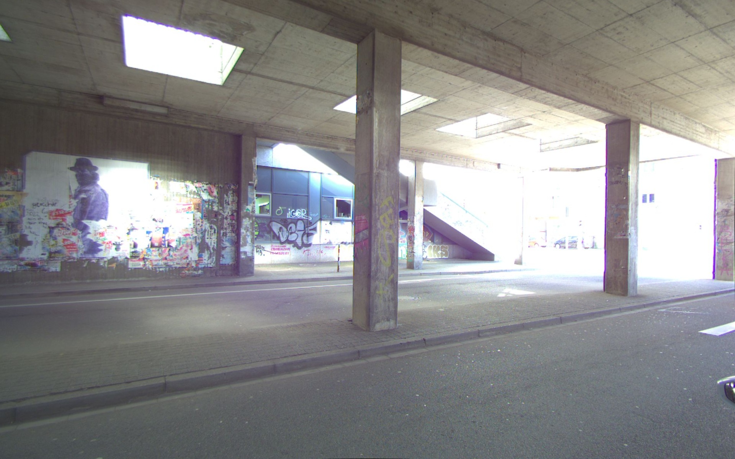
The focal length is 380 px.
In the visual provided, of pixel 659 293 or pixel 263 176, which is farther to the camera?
pixel 263 176

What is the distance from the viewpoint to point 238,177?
1223cm

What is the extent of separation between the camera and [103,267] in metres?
10.5

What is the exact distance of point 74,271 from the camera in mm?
10157

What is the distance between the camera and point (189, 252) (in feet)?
38.2

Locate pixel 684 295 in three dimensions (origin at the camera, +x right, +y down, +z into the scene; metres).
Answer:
(7.73, 1.50, 9.27)

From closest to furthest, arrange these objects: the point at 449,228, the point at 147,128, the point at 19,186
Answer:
1. the point at 19,186
2. the point at 147,128
3. the point at 449,228

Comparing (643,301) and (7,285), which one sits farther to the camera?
(7,285)

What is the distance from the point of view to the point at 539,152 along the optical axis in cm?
1626

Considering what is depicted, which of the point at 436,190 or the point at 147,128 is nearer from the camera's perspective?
the point at 147,128

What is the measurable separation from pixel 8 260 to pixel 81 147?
10.7 ft

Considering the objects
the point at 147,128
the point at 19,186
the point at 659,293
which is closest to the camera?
the point at 659,293

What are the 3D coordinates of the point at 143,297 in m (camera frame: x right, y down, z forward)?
(-4.97, 1.38, 8.27)

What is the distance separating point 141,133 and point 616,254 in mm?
13127

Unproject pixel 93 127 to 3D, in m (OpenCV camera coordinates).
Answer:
(-7.58, -2.76, 10.33)

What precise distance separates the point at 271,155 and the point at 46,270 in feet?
28.9

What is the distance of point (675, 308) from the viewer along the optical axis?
764cm

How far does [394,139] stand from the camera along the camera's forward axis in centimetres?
553

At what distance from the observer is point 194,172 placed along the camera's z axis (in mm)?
11656

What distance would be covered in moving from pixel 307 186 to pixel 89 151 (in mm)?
8438

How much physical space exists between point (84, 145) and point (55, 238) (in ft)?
8.22

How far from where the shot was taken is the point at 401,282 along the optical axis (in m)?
11.4

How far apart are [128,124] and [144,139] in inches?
21.6
